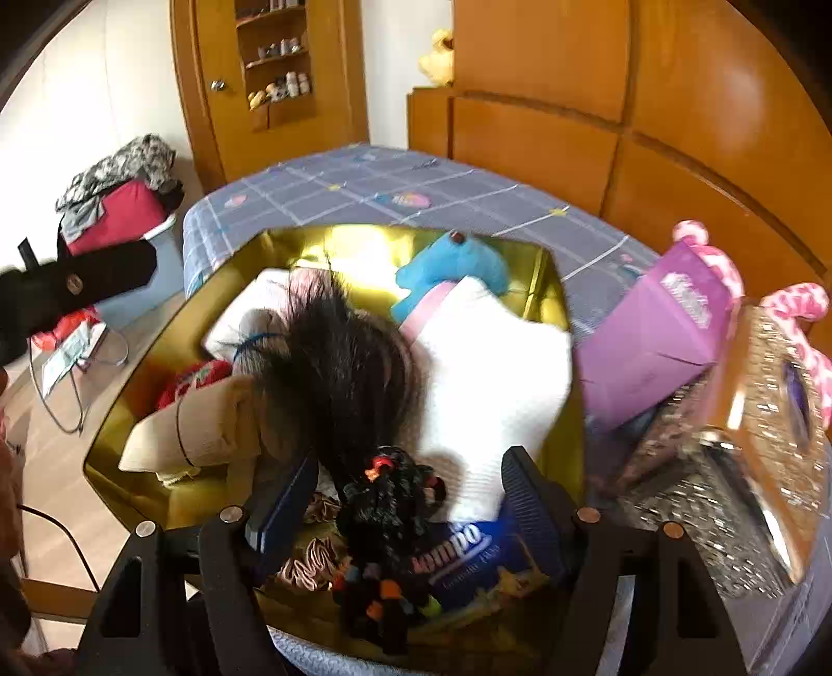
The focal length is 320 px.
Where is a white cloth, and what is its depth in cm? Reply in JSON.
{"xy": [495, 372], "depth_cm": 16.8}
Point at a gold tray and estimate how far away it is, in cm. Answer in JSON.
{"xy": [368, 254], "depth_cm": 28.3}
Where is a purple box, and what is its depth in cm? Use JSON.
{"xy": [663, 334], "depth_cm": 12.5}
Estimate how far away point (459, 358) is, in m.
0.179
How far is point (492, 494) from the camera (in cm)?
12.4
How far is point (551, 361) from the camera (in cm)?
15.8
